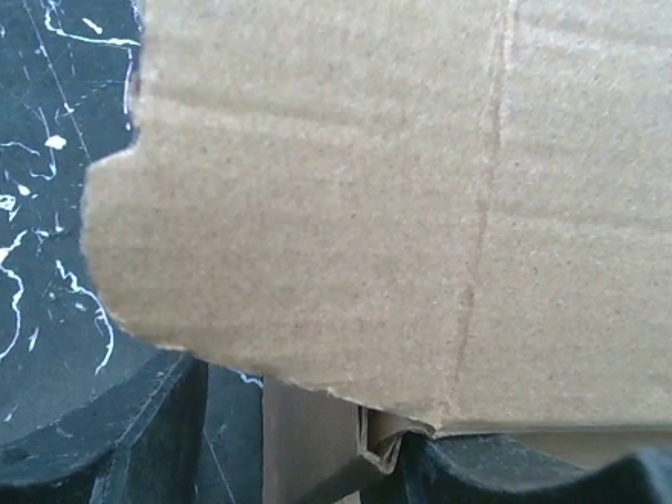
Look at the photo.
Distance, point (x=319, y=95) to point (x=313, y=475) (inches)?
3.1 in
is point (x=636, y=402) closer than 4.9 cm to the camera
no
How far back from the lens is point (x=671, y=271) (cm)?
9.0 cm
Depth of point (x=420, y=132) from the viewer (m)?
0.075 m
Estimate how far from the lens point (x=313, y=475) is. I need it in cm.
11.7 cm
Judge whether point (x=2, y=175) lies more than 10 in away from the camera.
no
